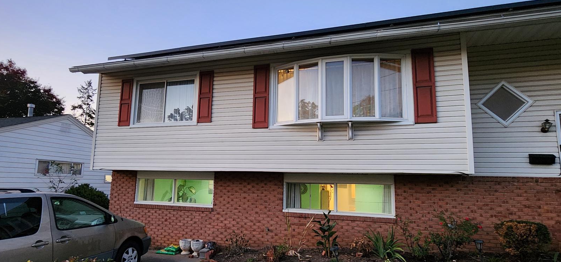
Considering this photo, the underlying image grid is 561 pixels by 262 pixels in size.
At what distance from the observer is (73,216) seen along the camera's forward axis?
4.81 meters

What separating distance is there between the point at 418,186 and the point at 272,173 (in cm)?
323

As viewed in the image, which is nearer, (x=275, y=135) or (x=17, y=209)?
(x=17, y=209)

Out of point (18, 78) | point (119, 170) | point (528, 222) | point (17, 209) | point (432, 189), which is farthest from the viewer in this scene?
point (18, 78)

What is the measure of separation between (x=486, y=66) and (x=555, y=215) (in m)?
3.27

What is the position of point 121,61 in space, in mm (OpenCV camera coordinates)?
(-4072, -1763, 7651)

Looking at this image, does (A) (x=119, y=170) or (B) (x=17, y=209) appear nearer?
(B) (x=17, y=209)

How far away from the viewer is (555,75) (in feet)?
22.0

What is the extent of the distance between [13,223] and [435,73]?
7.45 meters

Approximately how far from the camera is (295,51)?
7.06 m

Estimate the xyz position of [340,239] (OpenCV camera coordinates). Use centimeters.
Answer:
(133, 243, 692)

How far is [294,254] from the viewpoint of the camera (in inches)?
251

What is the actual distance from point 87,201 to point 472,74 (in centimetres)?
823

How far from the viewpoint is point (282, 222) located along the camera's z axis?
7.27m

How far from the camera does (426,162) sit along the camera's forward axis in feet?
19.9

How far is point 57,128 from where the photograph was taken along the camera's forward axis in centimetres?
1338

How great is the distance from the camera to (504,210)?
6427 millimetres

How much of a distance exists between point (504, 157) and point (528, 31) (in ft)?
8.23

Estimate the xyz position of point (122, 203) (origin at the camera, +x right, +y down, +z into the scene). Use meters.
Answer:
(-4.49, 2.04, 8.43)

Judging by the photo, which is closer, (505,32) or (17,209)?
(17,209)

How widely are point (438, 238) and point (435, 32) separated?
12.7 ft

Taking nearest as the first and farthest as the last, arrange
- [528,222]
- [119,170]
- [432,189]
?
1. [528,222]
2. [432,189]
3. [119,170]

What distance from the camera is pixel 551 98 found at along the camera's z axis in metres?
6.68
